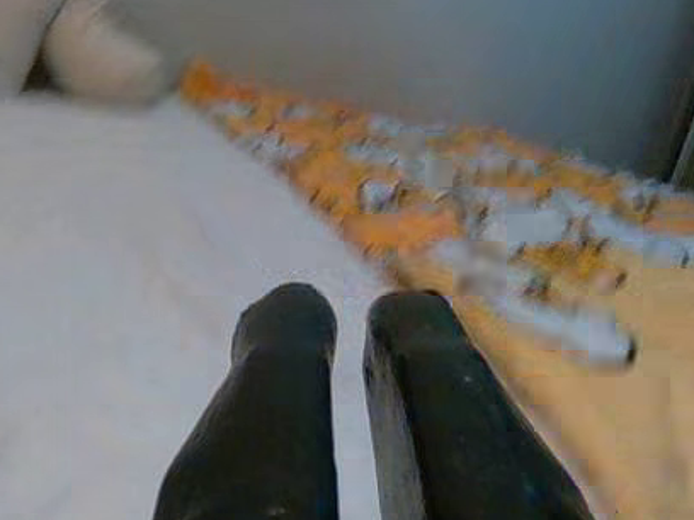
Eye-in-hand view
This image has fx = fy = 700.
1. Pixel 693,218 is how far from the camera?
The camera is 39.2 in from pixel 693,218.
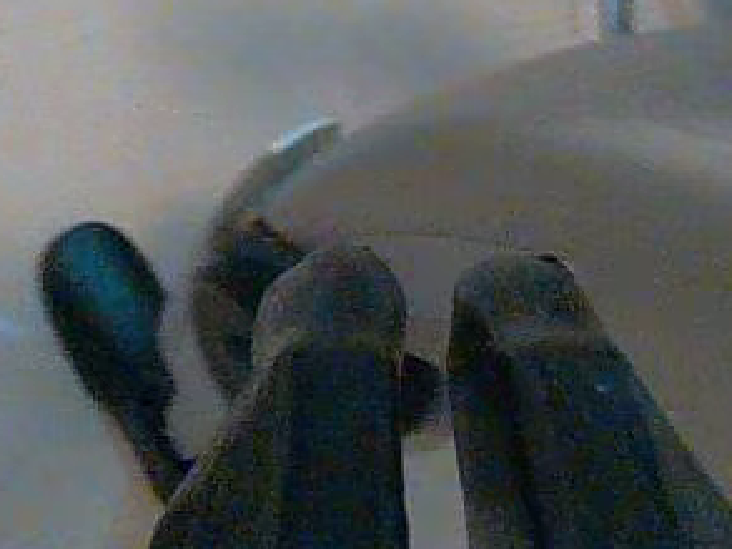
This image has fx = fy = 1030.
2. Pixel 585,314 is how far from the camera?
The camera is 3.6 in from pixel 585,314.
